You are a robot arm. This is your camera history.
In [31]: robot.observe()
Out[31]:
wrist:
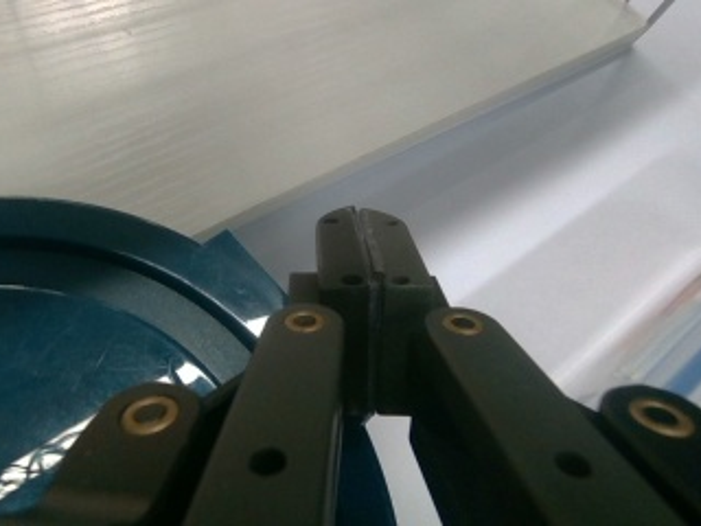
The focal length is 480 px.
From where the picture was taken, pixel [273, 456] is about 5 cm away.
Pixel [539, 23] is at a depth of 25 cm.
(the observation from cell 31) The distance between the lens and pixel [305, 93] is 20 cm.
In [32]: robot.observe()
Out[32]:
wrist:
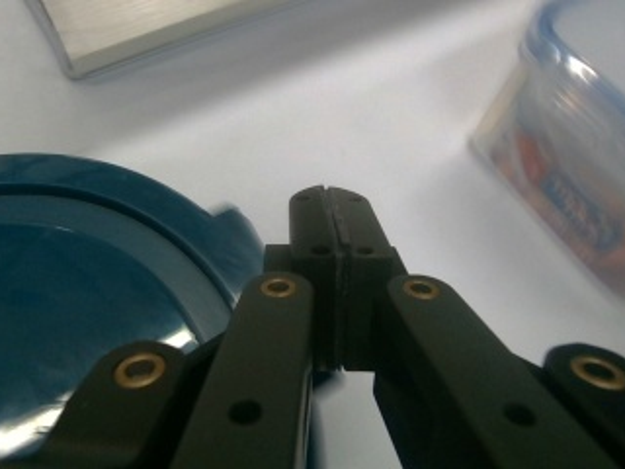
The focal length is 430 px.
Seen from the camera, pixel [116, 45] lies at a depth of 20 cm.
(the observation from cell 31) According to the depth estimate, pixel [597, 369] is 19 cm from the camera.
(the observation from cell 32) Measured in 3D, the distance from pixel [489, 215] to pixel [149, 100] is 17 cm.
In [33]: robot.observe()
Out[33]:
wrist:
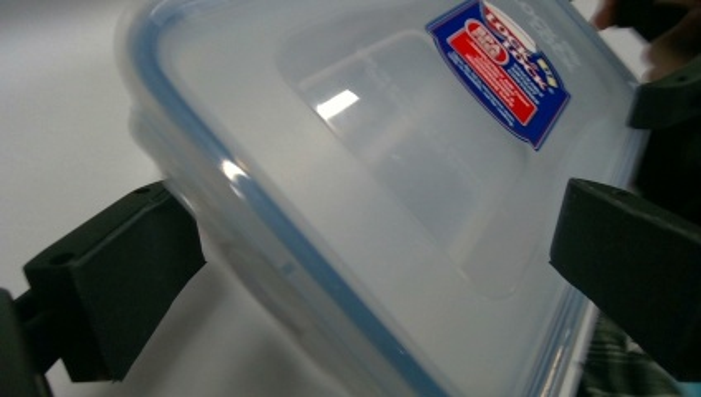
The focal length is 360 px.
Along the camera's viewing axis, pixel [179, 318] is 11 cm out.
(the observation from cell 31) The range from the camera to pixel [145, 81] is 18 cm.
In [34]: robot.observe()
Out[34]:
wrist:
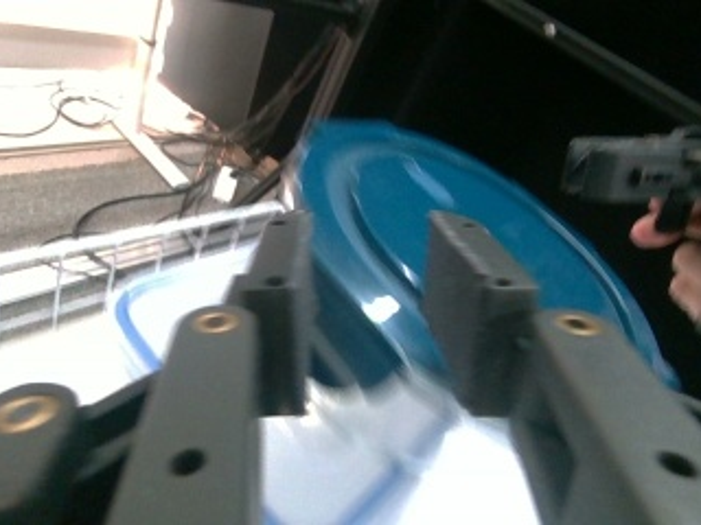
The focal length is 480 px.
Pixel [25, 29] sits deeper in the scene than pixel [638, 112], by 35 cm.
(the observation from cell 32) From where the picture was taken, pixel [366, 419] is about 15 cm away.
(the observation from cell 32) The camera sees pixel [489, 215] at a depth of 19 cm.
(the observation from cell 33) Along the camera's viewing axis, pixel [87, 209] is 12 cm out.
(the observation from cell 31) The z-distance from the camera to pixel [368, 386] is 9 cm.
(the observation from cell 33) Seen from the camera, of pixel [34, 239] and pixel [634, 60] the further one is pixel [634, 60].
